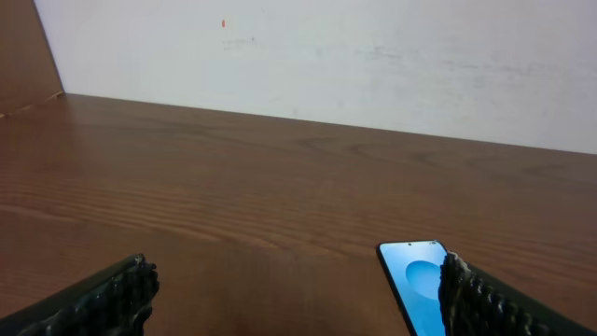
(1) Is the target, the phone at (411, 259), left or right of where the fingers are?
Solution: right
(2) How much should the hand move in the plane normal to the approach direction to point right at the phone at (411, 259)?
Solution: 114 millimeters right, 147 millimeters down
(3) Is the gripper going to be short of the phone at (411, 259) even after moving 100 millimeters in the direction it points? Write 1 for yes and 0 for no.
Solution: 1
